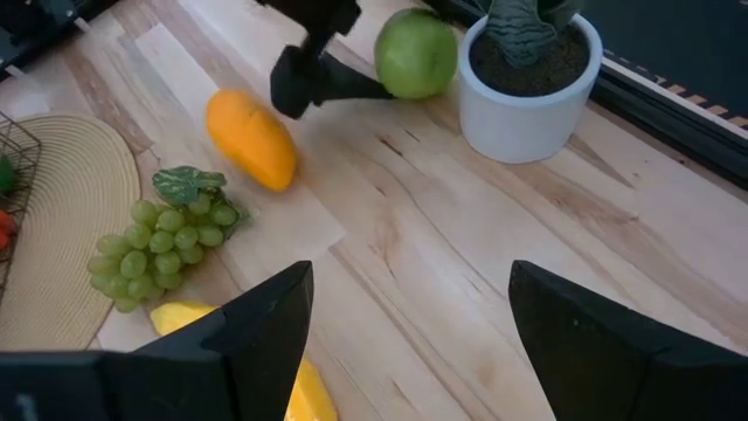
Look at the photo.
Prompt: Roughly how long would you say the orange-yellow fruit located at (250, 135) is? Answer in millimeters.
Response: Roughly 101 mm at its longest.

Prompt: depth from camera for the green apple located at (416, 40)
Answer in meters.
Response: Depth: 0.305 m.

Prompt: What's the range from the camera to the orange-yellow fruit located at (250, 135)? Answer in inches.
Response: It's about 12.3 in away.

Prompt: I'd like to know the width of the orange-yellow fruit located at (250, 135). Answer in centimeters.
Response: It measures about 5.2 cm.

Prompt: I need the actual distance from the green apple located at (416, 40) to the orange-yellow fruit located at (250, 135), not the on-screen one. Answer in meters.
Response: It comes to 0.155 m.

